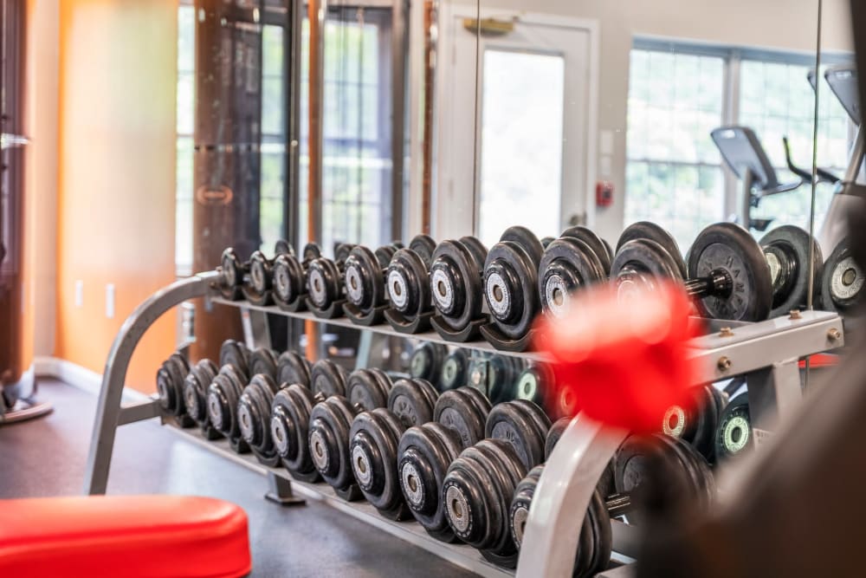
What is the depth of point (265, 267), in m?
2.918
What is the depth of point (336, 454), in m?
2.436
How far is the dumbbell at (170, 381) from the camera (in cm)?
320.5
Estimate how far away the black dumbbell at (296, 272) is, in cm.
275.2
